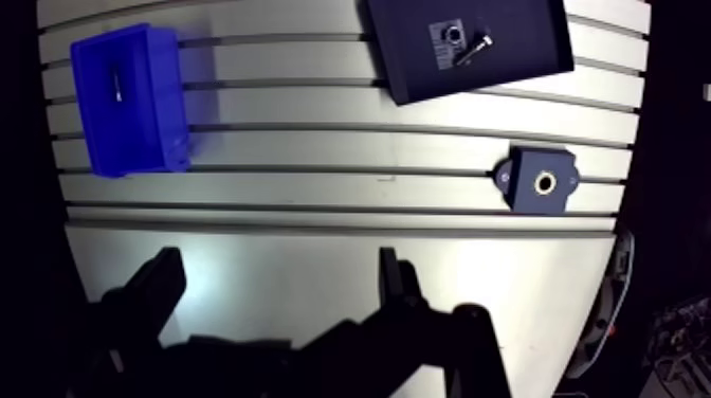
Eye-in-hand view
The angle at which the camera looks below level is 68°.
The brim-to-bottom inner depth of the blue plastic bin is 7.5 centimeters.
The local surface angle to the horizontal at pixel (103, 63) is 89°.
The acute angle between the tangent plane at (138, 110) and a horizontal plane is 4°.
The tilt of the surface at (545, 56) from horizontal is 0°.
